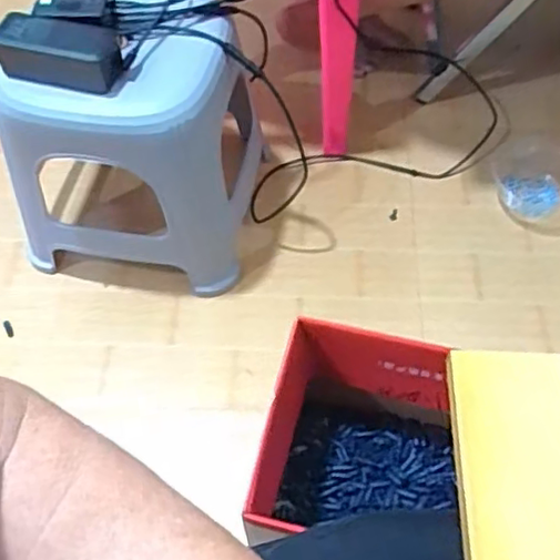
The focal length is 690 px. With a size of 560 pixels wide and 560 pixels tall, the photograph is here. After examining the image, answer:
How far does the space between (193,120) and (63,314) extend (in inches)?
13.95

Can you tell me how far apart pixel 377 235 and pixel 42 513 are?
0.82 m

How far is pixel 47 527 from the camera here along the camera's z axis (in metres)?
0.25

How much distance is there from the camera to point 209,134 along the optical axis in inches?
32.71

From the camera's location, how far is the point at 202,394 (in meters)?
0.89

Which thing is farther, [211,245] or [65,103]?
[211,245]

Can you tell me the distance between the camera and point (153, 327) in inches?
37.38

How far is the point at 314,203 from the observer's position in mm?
1040

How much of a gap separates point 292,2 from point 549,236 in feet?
1.81

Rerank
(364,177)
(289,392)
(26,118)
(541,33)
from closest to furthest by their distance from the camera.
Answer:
(289,392), (26,118), (364,177), (541,33)

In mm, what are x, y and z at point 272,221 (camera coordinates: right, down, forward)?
(-11, -86, 1009)

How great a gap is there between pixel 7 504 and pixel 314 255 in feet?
2.57

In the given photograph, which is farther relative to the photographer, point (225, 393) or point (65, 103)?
point (225, 393)

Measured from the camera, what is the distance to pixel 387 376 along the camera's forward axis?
2.434ft

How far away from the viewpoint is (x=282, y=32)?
1.17 metres

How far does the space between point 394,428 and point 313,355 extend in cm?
17.0

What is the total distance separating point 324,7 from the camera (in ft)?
3.09

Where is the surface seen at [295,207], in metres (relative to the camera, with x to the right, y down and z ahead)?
(0.023, -0.108, 1.030)

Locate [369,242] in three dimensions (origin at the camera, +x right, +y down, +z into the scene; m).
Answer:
(0.132, -0.056, 1.019)

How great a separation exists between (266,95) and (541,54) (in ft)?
1.70

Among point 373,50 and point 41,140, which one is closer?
point 41,140

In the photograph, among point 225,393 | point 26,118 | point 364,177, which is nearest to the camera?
point 26,118

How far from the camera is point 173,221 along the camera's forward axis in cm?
87.7
